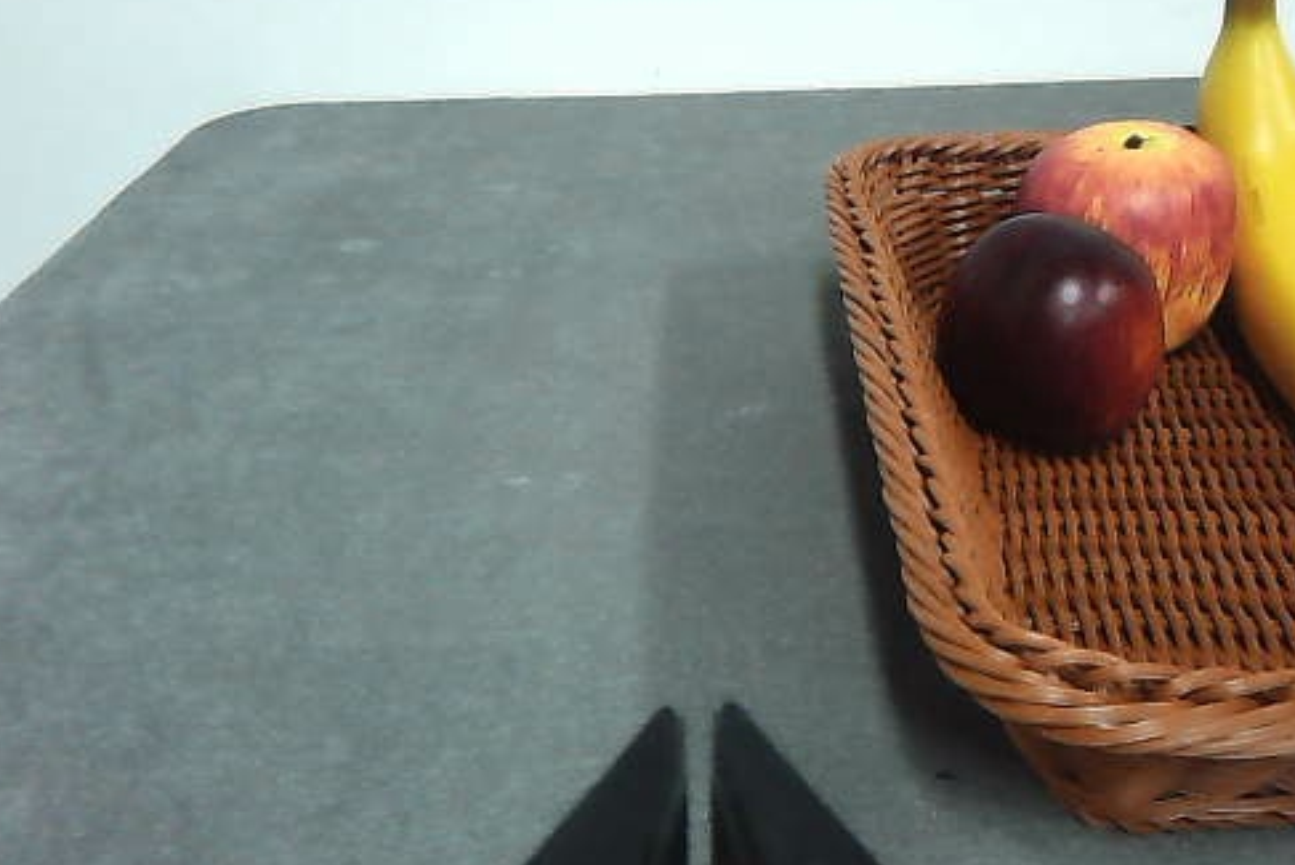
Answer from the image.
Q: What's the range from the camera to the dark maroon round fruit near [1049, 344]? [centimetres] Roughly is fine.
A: Depth: 33 cm.
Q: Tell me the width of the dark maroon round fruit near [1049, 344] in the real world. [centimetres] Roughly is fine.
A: I'd say 6 cm.
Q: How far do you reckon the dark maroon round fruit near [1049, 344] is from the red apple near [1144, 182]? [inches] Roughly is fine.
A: Around 3 in.
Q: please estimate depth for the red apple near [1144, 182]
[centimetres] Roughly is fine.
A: 36 cm, roughly.
